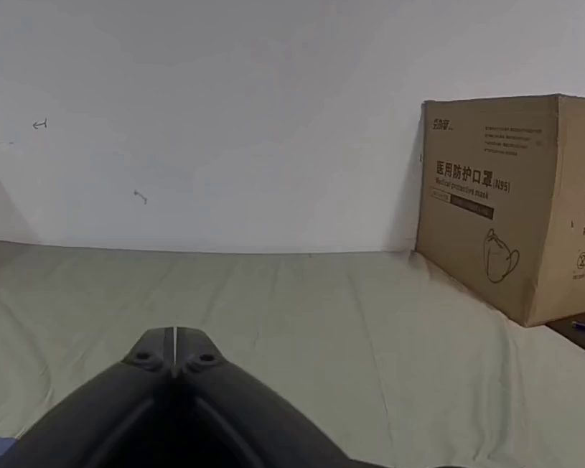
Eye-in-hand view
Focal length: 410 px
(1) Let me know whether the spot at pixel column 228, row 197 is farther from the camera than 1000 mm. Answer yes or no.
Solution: yes
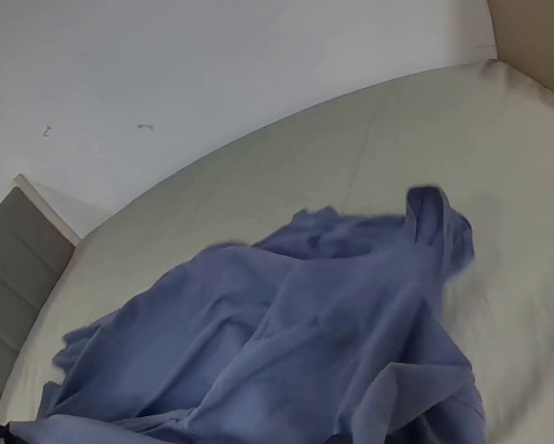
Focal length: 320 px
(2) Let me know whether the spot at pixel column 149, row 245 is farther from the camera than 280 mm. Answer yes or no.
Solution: yes
